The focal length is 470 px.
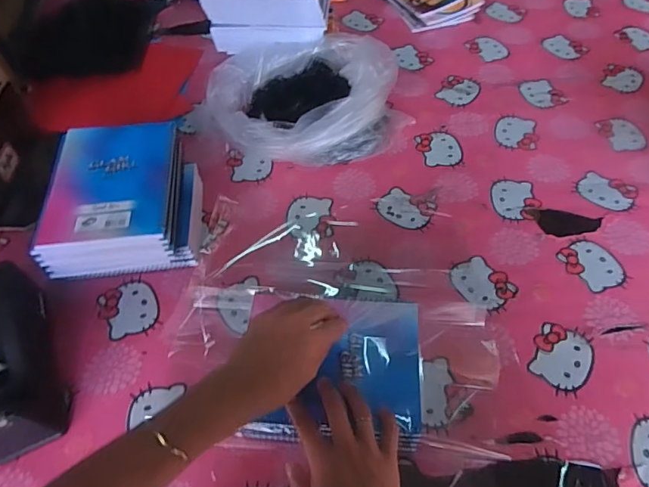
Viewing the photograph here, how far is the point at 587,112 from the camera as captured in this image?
0.847m

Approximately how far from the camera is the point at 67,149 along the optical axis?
25.43 inches

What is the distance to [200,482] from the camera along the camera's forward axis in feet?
1.729

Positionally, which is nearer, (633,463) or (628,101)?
(633,463)

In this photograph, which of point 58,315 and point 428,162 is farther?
point 428,162

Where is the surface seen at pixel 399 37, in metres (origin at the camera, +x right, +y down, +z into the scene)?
(0.159, -0.439, 0.981)

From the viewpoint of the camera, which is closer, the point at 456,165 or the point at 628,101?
the point at 456,165

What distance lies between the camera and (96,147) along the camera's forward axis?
0.648 metres

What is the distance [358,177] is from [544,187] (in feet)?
0.966

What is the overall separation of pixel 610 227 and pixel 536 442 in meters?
0.351

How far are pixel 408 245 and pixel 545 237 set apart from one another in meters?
0.205

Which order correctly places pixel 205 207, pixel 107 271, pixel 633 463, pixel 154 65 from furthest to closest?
pixel 154 65 > pixel 205 207 > pixel 107 271 > pixel 633 463

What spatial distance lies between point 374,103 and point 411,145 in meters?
0.111

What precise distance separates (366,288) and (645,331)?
0.365m

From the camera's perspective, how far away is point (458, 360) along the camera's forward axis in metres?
0.589

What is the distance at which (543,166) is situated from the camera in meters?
0.769

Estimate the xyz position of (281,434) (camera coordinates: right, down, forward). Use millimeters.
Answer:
(-49, 215, 549)

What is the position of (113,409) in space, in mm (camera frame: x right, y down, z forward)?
(-247, 194, 573)

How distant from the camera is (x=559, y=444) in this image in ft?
1.765

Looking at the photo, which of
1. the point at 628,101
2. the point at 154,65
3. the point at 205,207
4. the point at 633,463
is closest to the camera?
the point at 633,463

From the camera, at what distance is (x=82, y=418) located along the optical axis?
1.858 feet

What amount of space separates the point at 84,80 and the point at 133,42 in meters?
0.144

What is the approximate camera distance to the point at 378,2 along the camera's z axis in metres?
1.061
